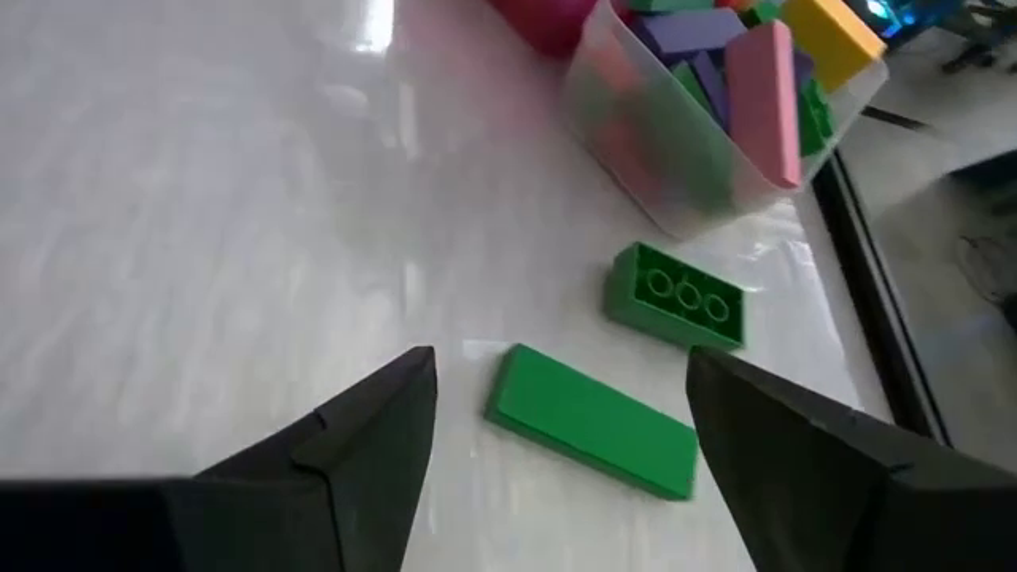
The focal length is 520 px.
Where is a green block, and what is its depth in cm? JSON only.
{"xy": [552, 404], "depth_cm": 20.2}
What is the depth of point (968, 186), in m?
2.469
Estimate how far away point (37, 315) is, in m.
0.160
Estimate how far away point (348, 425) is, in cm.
7.0
